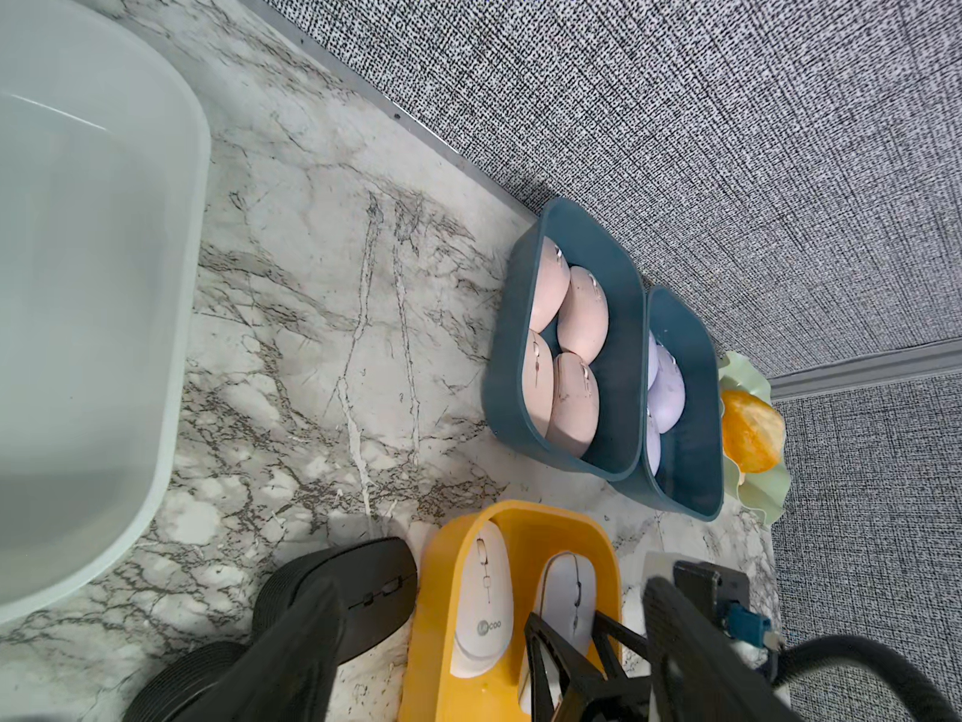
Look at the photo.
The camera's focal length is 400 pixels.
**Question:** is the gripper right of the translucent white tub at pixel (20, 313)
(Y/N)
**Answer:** Y.

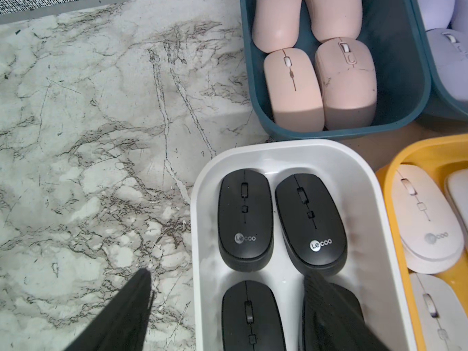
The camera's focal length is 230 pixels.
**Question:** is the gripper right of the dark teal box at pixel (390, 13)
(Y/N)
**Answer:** N.

